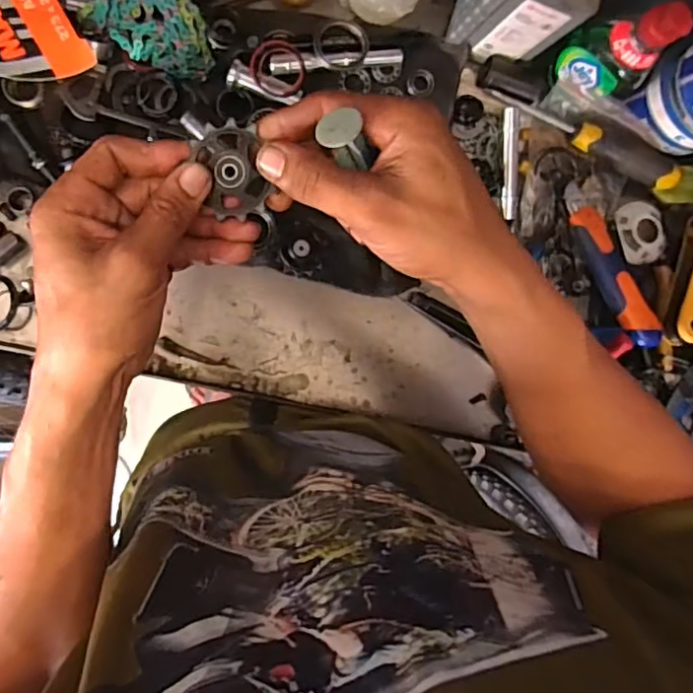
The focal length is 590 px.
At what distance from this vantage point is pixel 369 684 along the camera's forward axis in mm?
236

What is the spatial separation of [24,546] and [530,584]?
254 mm

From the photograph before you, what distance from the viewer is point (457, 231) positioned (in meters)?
0.275

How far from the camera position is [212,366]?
0.539 meters

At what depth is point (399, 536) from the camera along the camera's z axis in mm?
319

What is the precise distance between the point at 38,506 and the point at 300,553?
5.44 inches

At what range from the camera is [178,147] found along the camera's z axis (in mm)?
292

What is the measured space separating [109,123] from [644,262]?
543 millimetres

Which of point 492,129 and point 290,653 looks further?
point 492,129

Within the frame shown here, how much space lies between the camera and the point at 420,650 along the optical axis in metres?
0.240

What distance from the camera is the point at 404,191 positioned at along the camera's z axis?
0.272m

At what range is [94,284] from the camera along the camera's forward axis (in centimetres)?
26.7

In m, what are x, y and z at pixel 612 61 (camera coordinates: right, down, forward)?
(0.230, -0.249, 0.511)

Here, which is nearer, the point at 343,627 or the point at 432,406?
the point at 343,627

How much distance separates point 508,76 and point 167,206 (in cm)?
40.9

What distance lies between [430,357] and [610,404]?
251 millimetres

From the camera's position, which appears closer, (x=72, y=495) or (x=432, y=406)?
(x=72, y=495)

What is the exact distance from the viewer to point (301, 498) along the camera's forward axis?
1.238 ft

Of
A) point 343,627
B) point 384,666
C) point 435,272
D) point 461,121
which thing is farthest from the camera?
point 461,121

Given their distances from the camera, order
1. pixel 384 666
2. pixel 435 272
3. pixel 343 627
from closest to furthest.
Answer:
1. pixel 384 666
2. pixel 343 627
3. pixel 435 272

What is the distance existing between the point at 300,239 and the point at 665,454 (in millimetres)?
327

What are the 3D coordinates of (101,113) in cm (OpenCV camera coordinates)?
(-21.6, -20.5, 48.6)

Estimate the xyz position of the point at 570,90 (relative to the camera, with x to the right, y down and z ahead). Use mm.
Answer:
(212, -245, 558)
